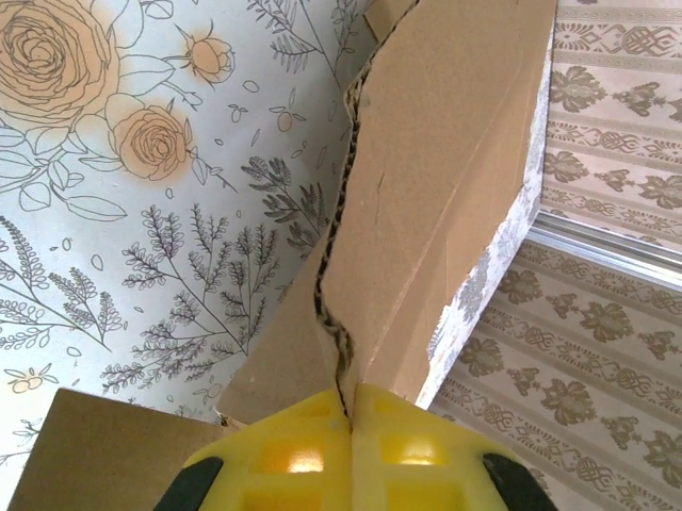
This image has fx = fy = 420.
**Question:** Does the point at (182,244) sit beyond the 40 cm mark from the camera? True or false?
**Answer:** false

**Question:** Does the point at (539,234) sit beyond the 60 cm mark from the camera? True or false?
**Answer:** true

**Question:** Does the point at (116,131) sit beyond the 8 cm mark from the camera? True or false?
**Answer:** true

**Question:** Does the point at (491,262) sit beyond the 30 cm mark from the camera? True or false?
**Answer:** true

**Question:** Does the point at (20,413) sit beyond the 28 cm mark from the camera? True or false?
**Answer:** false

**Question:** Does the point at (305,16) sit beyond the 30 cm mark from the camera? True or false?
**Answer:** false

